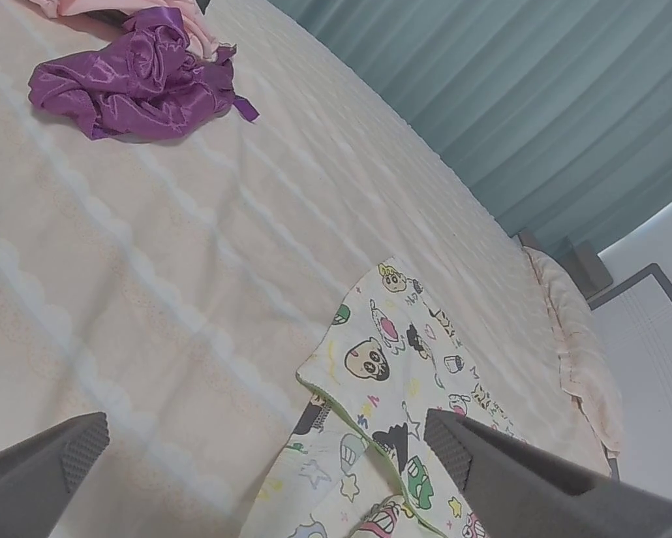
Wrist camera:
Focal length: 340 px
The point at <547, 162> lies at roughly 139.1 cm from the camera.
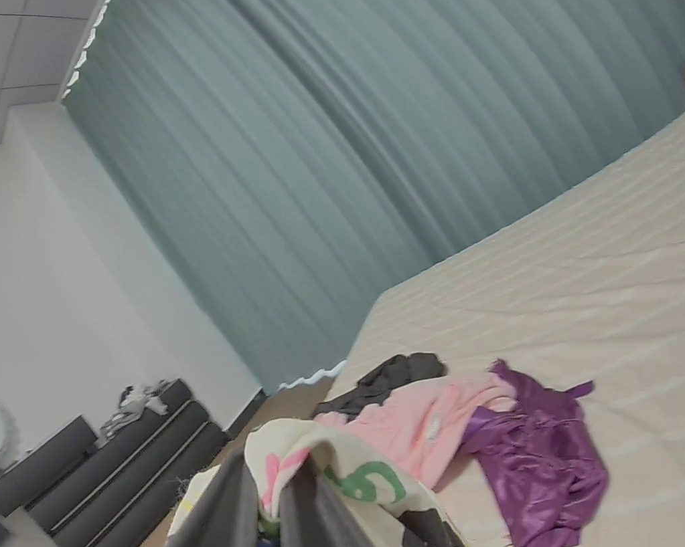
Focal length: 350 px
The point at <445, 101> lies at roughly 139.2 cm from the camera.
